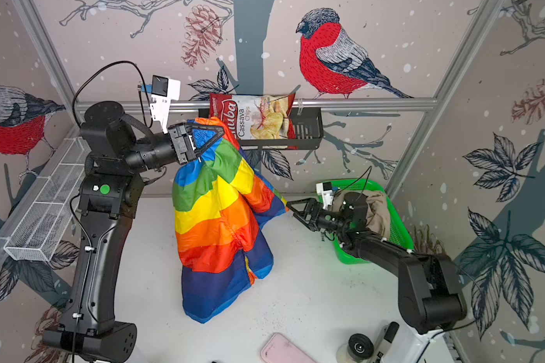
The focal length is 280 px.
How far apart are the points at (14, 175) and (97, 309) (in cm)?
54.5
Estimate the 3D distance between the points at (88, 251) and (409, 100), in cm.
107.9
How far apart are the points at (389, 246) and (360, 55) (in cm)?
62.6
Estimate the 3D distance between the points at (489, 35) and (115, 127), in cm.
103.1
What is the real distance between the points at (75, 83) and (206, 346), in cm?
93.2
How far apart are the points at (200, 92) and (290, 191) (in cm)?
57.4
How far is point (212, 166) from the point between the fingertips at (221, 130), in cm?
7.1
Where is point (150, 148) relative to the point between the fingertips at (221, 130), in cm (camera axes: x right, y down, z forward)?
-11.7, 4.8, -5.5
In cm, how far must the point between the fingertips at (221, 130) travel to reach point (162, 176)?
14.2
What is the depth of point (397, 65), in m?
0.899
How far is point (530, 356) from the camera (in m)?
0.668
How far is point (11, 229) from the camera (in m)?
0.661
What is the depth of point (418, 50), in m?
0.864
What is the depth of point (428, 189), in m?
1.021
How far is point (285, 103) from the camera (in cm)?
88.7
